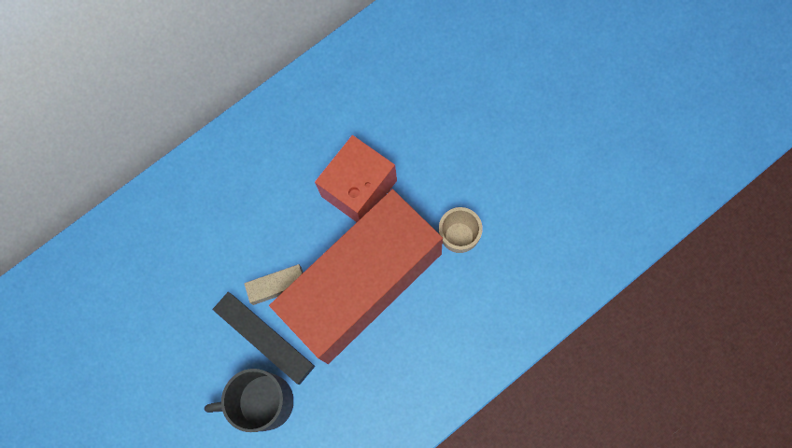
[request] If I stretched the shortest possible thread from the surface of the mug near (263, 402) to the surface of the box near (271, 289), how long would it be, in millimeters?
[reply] 100
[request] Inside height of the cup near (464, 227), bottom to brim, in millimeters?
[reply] 48
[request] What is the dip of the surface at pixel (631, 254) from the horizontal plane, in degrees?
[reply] 0
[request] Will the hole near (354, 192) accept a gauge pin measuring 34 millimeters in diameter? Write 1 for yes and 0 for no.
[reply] 0
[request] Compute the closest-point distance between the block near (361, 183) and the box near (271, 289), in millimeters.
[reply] 102
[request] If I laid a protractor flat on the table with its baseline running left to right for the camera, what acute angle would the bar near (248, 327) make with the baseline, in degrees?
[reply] 40
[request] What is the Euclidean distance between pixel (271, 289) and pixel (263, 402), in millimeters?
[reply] 158
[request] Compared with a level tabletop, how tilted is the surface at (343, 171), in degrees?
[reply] 0
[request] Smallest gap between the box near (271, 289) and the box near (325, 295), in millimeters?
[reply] 7
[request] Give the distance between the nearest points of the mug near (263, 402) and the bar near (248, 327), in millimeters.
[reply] 8
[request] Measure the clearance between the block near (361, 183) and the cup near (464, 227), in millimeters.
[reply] 95
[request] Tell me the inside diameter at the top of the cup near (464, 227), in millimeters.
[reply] 52
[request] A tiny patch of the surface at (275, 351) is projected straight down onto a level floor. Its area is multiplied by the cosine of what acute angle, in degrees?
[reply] 0
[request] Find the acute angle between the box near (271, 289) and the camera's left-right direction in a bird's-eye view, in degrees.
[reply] 19
